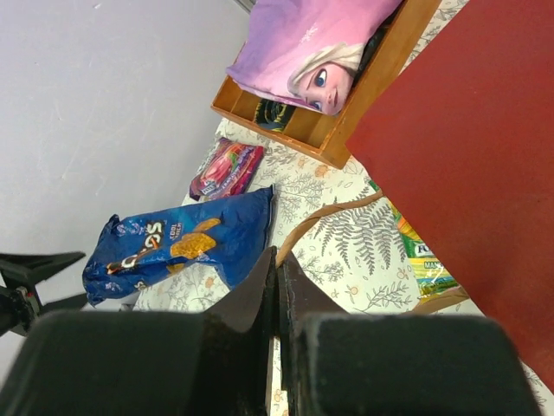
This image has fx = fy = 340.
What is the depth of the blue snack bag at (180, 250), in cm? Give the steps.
Real span ≈ 27.4 cm
Edges: (84, 268), (268, 234)
Apparent span = √((268 - 84)² + (268 - 234)²) = 187 px
Depth = focal length · real span / apparent span = 340 · 27.4 / 187 = 49.8 cm
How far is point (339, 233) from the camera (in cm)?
41.2
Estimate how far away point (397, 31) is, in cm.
39.7
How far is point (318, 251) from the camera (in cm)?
42.5
